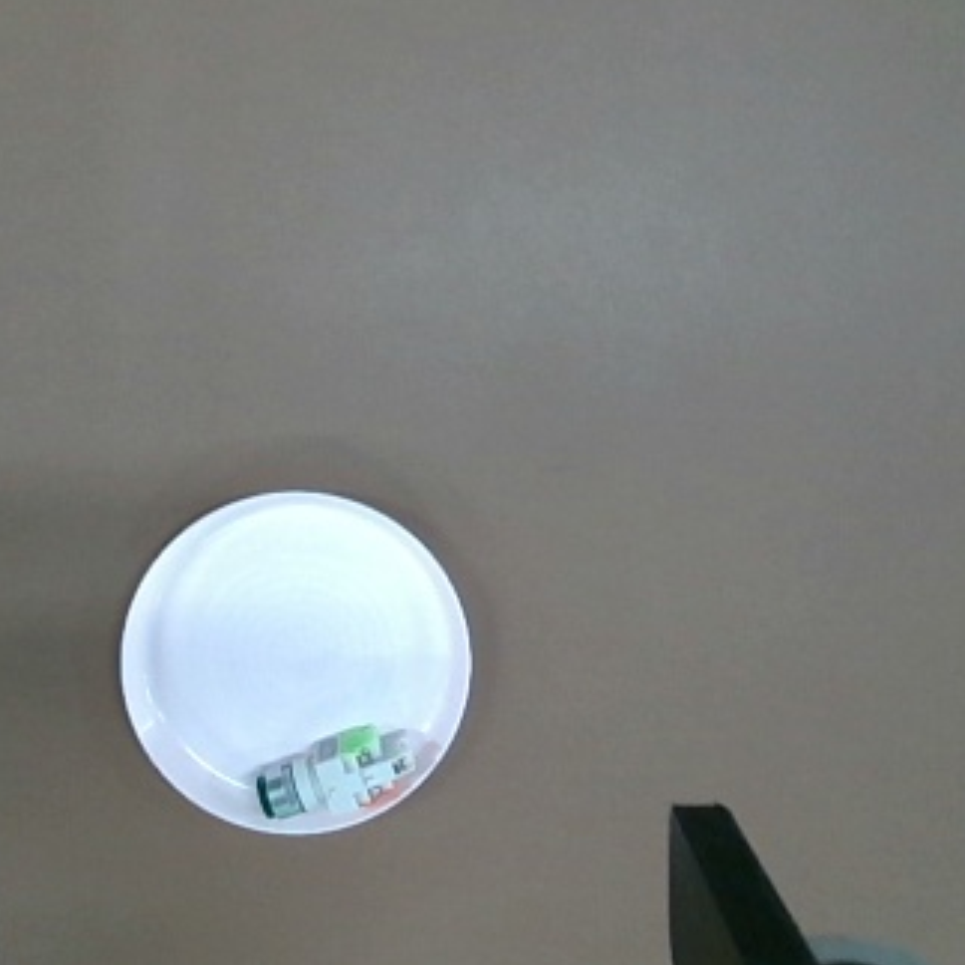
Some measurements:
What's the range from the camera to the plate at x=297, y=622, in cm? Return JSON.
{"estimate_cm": 62.4}
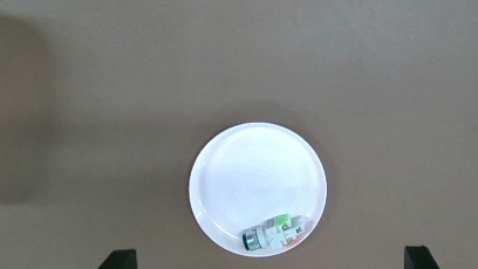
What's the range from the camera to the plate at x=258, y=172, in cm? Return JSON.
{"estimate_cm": 62.2}
